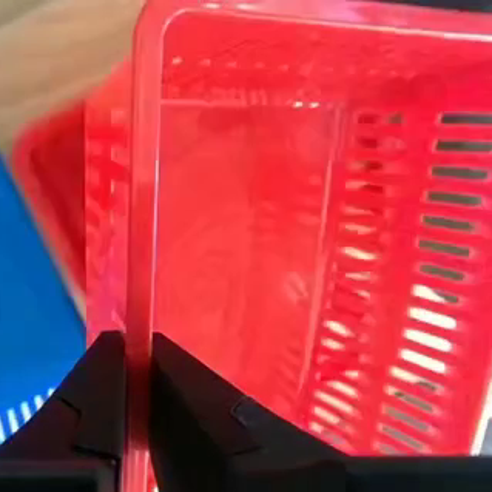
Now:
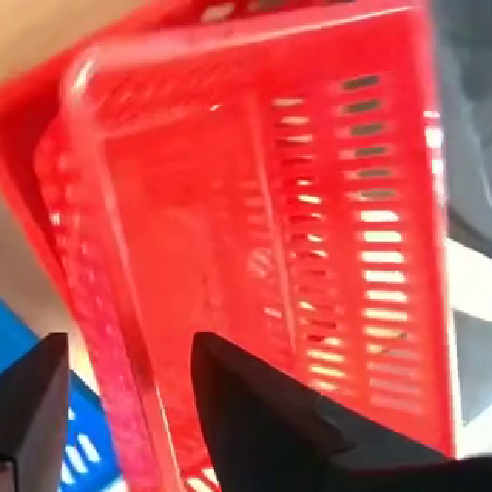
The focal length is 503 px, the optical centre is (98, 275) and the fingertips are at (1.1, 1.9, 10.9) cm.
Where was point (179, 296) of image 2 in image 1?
[195, 302]
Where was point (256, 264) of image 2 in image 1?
[291, 286]
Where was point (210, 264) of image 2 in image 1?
[240, 272]
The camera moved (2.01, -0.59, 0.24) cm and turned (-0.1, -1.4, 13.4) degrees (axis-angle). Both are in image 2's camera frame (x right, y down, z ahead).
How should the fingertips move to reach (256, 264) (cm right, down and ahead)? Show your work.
In image 1: (291, 286)
Lens distortion: small
Corrected for the turn = (291, 286) rotated by (0.1, 1.4, -13.4) degrees = (302, 238)
Parallax in x = 302 - 256 = 46 px
Pixels from centre = 302 - 98 = 204 px
Depth = (focal length * move right - pixels from centre * move ahead) / parallax = (503 * 2.01 - 204 * 0.24) / 46 = (1011.03 - 48.96) / 46 = 962.07 / 46 = 20.9 cm
Right of the camera = (x - centre x) * depth / focal length = (256 - 98) * 20.9 / 503 = 6.6 cm
Down from the camera = (y - centre y) * depth / focal length = (264 - 275) * 20.9 / 503 = -0.5 cm
From the fingertips = (right, down, depth) - fingertips = (6.6, -0.5, 20.9) - (1.1, 1.9, 10.9) = (5.5, -2.4, 10.0) cm
Between the fingers? no
